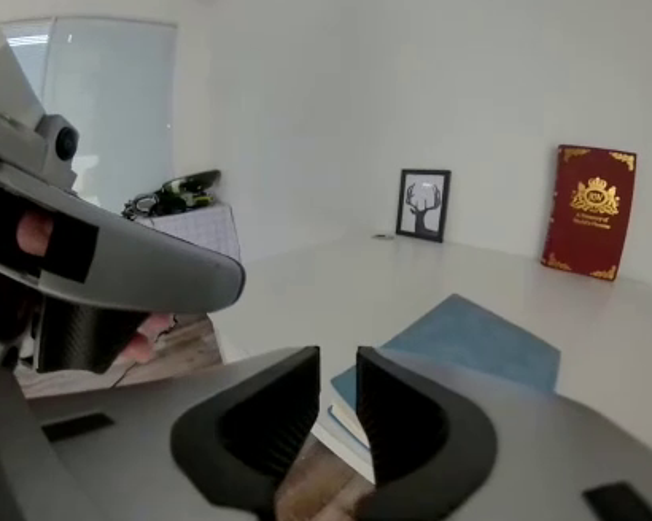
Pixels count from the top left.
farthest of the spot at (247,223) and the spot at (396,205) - The spot at (247,223).
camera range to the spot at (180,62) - 153 cm.
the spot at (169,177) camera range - 181 cm.
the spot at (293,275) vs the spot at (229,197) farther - The spot at (229,197).
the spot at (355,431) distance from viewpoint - 16 cm.
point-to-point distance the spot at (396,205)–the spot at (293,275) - 43 cm.
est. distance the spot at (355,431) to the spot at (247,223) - 152 cm.
